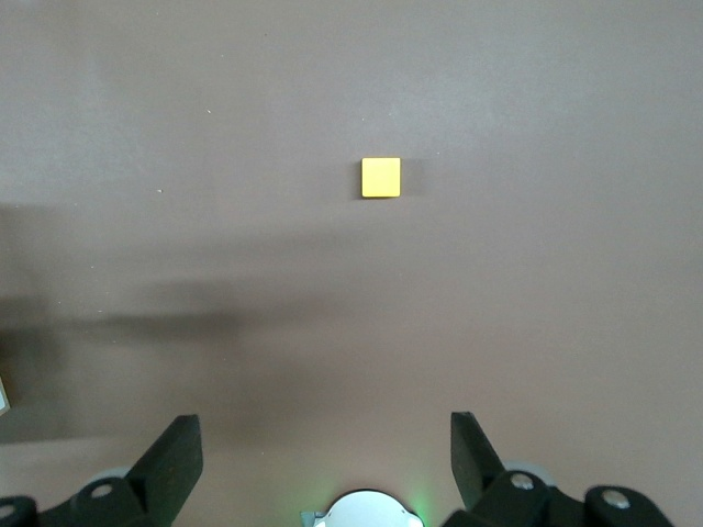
Looking at this photo, is the block located at column 381, row 178 farther from the camera than point column 89, row 279?
A) Yes
B) No
B

What's the depth to point column 20, row 358?
A) 0.68 m
B) 1.40 m
A

What's the distance from my viewpoint to point column 289, row 370?
A) 1.06 m
B) 2.61 m
C) 0.67 m
D) 1.66 m
C

